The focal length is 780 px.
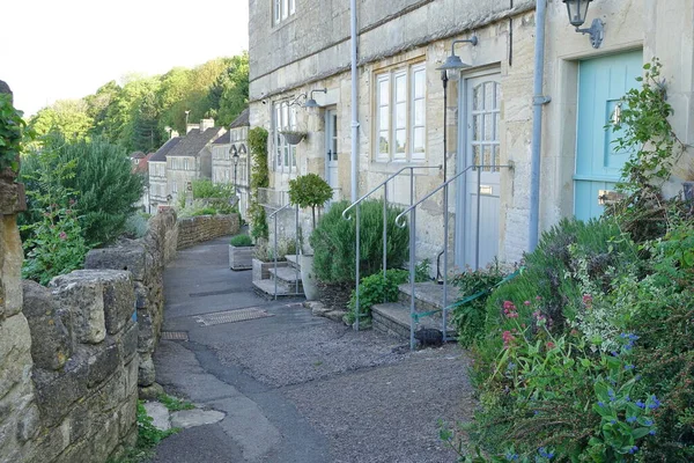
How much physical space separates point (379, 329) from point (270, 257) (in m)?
5.38

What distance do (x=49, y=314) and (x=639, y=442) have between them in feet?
8.99

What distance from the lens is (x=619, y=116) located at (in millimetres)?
5934

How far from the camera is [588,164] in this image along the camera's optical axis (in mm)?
6852

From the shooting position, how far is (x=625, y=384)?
305 centimetres

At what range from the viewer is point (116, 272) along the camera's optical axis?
4.82 meters

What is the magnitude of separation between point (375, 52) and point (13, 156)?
794cm

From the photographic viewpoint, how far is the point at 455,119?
8.88 meters

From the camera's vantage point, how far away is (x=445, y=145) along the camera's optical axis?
29.3 ft

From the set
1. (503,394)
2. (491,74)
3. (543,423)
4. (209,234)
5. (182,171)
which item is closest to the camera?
(543,423)

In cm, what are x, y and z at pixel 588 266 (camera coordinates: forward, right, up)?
(448, 138, -20)

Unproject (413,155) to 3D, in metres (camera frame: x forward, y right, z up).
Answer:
(9.98, 0.85, 0.96)

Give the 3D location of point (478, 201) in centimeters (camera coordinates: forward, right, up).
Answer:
(751, 126, 28)

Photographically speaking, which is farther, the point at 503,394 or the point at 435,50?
the point at 435,50

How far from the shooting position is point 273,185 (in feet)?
54.2

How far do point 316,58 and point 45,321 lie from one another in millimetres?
10112

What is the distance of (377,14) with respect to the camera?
35.4ft

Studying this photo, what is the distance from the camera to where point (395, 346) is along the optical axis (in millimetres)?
7508

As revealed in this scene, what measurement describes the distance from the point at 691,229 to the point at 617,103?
2.78 meters

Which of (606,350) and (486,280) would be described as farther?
(486,280)

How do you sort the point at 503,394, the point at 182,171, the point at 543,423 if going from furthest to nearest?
the point at 182,171 → the point at 503,394 → the point at 543,423

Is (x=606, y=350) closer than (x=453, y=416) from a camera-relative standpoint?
Yes

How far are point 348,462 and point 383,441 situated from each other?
1.00ft
